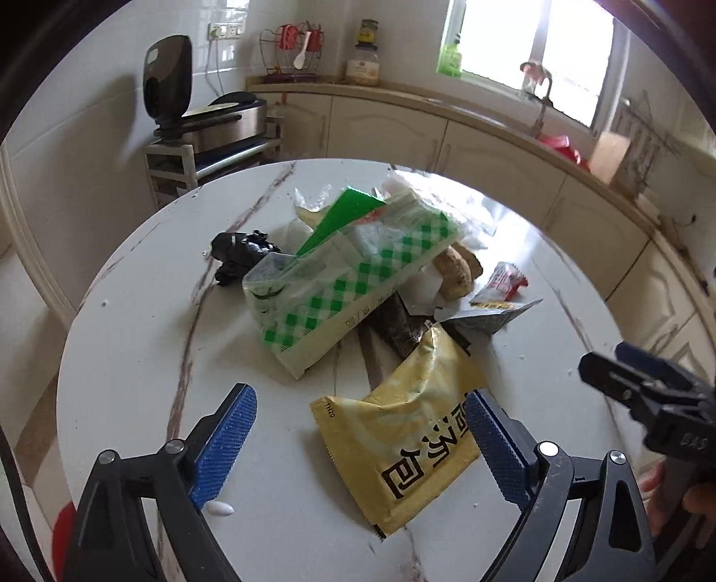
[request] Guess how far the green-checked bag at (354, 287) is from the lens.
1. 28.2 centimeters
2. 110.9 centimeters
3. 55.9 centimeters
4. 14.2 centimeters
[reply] 4. 14.2 centimeters
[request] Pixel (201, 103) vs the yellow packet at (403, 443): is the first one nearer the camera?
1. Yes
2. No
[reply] 2. No
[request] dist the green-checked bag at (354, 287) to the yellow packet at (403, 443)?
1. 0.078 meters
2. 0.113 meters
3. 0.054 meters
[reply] 1. 0.078 meters
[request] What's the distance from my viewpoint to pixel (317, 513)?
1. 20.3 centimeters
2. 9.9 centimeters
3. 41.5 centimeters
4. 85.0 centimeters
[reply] 2. 9.9 centimeters
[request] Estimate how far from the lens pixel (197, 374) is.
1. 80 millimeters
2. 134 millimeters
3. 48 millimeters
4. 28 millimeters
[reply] 2. 134 millimeters
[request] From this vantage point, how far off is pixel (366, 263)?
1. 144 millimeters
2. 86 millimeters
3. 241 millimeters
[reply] 1. 144 millimeters
